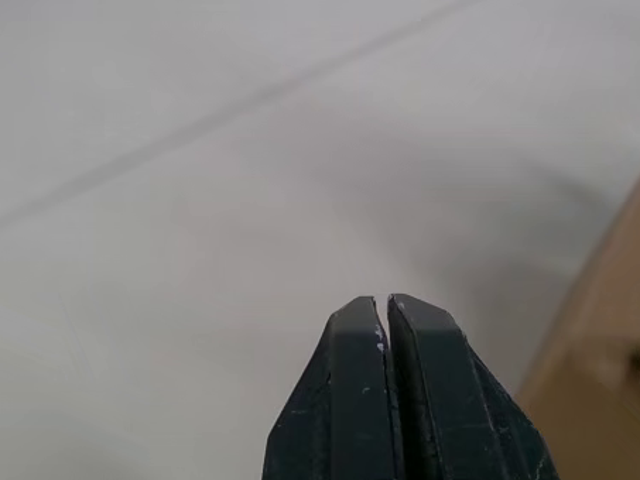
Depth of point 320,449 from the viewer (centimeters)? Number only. 6.1
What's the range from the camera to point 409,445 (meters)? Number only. 0.066
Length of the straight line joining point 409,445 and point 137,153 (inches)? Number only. 9.0
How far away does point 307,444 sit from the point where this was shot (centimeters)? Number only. 6.2
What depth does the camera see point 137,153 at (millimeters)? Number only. 264
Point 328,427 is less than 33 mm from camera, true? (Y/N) N
